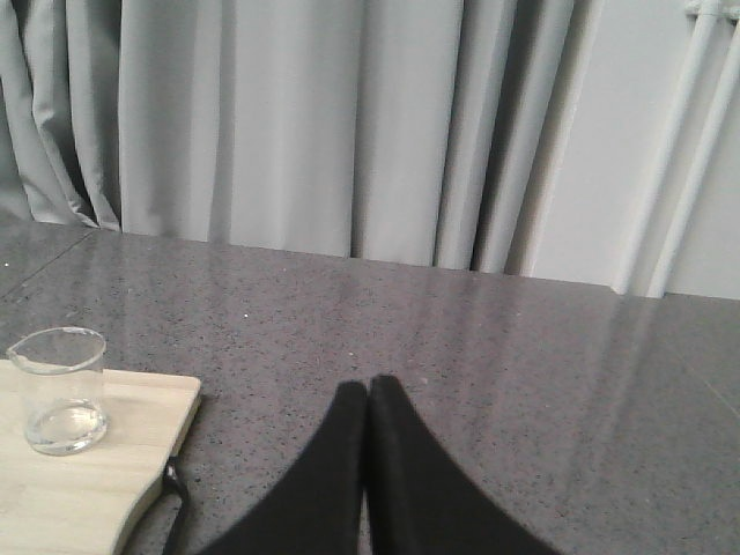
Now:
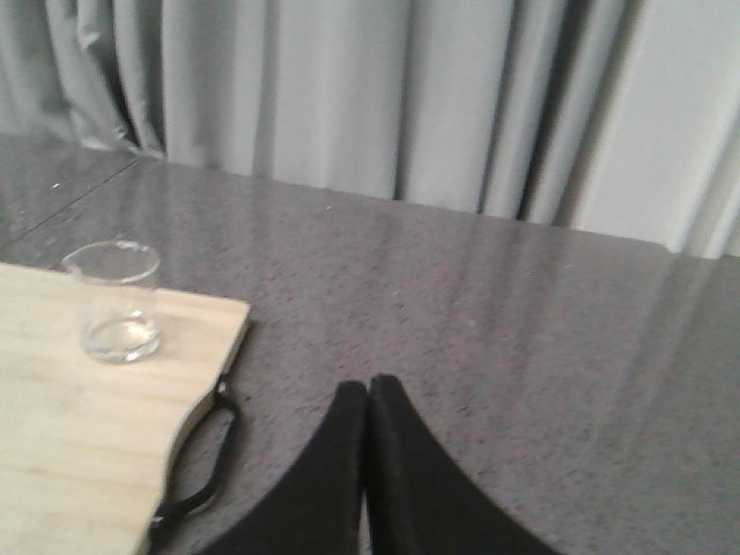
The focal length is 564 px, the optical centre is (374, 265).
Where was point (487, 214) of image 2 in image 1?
[440, 266]
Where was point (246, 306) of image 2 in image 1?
[198, 381]
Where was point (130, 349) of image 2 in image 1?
[75, 438]
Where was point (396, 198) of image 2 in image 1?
[351, 255]
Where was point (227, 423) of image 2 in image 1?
[175, 509]
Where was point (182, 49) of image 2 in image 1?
[133, 124]
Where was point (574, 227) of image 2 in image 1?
[523, 274]
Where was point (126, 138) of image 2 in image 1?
[80, 211]
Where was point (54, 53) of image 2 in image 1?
[6, 133]
